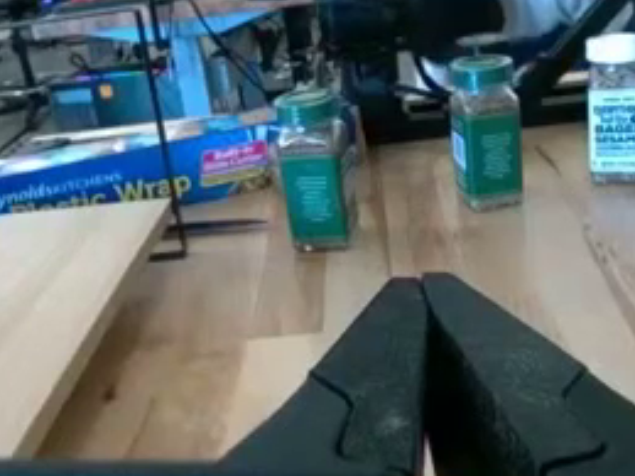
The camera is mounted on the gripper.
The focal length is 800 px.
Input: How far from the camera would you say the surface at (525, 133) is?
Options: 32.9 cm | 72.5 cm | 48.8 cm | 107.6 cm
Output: 72.5 cm
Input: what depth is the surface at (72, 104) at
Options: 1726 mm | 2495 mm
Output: 2495 mm
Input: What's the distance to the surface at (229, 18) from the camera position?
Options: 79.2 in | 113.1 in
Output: 79.2 in
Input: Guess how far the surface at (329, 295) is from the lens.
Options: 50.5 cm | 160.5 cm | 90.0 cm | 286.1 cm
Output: 50.5 cm
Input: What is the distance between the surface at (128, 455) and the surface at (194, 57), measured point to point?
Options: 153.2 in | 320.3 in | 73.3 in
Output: 73.3 in
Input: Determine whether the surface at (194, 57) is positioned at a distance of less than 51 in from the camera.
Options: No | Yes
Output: No
